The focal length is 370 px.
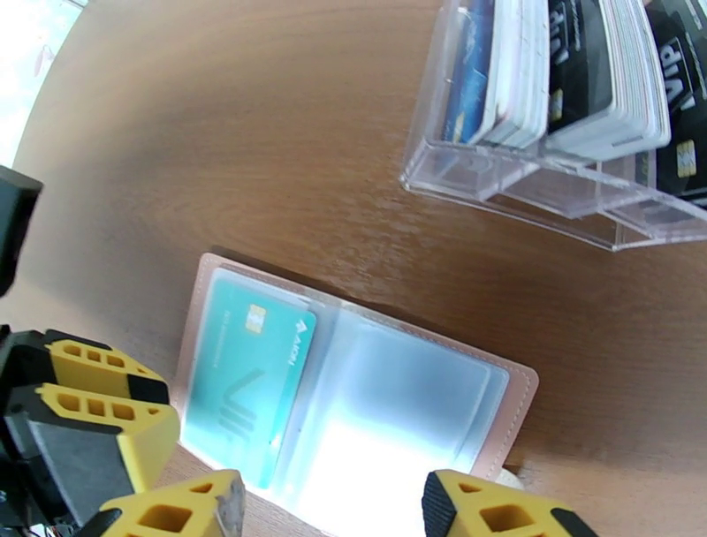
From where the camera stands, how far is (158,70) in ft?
0.698

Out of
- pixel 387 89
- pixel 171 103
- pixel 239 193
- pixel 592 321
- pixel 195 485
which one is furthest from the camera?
pixel 171 103

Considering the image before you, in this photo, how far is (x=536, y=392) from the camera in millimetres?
127

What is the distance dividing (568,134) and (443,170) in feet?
0.197

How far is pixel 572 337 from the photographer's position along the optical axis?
0.402 feet

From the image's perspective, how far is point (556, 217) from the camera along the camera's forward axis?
0.126 m

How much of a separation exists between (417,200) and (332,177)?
0.129 feet

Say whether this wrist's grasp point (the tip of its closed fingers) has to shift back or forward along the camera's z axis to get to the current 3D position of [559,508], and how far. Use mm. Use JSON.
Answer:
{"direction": "back", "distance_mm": 29}

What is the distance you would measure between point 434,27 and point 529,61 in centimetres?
9.3

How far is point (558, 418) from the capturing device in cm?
12.3

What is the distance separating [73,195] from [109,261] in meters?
0.099

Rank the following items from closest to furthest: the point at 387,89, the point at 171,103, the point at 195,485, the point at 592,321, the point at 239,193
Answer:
the point at 195,485
the point at 592,321
the point at 387,89
the point at 239,193
the point at 171,103

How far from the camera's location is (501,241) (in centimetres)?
13.4

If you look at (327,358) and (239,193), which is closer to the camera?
(327,358)

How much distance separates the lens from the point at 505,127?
8.4cm

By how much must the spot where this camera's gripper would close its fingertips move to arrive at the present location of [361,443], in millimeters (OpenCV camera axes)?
(4, 14, 57)

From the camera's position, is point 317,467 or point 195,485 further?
point 317,467

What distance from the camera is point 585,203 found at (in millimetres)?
102

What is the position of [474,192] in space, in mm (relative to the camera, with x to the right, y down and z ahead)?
(49, -38, 134)

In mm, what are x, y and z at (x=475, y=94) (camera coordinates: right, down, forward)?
(37, -58, 92)

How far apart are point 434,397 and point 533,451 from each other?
50 millimetres

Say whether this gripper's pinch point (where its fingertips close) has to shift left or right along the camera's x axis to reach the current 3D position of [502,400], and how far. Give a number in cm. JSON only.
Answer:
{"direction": "right", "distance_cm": 5.8}

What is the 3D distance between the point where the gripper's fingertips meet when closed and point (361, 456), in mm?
60

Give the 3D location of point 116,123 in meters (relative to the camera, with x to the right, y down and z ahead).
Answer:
(-0.183, -0.134, 0.226)

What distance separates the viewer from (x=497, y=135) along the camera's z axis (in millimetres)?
87

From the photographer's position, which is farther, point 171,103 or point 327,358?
point 171,103

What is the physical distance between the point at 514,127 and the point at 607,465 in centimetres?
13.7
